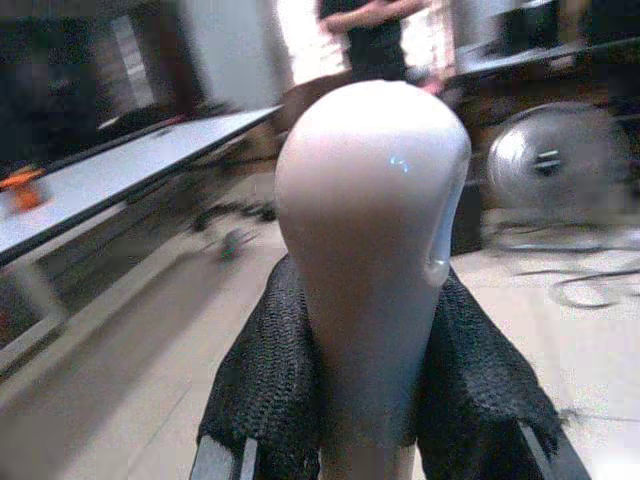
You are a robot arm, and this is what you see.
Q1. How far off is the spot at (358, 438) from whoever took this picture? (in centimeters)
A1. ~7.2 centimeters.

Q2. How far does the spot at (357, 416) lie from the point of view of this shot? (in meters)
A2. ~0.068 meters.

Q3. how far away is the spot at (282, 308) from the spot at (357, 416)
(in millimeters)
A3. ~22 millimeters.

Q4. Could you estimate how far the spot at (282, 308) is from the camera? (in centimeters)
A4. ~6.8 centimeters.

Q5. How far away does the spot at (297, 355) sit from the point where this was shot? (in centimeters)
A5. ~6.1 centimeters.

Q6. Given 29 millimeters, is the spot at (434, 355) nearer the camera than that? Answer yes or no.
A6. No.

